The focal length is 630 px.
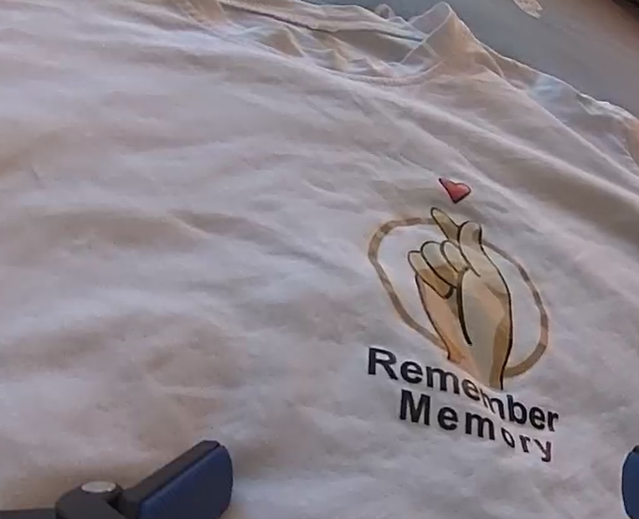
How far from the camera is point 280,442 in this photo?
161mm

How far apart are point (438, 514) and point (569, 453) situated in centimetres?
6.3

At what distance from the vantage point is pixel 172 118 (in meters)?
0.237

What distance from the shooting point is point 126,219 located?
0.634 ft

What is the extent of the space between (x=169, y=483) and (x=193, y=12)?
0.257 m

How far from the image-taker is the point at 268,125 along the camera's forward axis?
0.259 m

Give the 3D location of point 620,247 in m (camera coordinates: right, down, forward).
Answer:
(0.161, -0.008, 0.308)

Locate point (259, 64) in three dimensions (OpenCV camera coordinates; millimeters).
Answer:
(-31, -92, 286)

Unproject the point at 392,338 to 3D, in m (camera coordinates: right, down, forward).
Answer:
(0.023, 0.026, 0.201)

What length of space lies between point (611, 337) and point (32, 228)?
0.229m

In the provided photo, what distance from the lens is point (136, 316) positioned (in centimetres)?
17.1

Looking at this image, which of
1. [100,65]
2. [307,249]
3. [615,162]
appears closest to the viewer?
[307,249]

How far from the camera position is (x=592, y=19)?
2.302ft

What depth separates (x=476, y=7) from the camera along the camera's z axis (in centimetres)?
49.1

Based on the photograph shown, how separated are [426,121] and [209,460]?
22.0 centimetres

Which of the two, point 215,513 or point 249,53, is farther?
point 249,53

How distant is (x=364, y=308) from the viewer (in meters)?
0.207

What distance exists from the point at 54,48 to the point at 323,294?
156 mm

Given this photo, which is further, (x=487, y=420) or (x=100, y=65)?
(x=100, y=65)

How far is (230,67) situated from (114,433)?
18.5 cm

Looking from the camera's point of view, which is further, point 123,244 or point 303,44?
point 303,44

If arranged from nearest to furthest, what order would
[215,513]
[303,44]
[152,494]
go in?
[152,494]
[215,513]
[303,44]

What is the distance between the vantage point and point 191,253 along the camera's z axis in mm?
196
